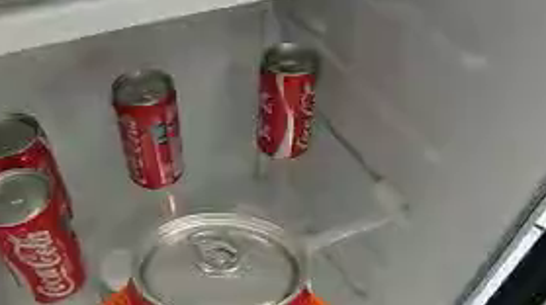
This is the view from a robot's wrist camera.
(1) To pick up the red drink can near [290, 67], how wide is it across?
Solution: 5.2 cm
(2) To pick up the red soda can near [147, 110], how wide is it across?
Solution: 5.4 cm
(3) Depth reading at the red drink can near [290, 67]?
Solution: 42.6 cm
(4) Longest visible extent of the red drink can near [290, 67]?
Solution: 11.3 cm
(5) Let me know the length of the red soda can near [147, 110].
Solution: 10.9 cm
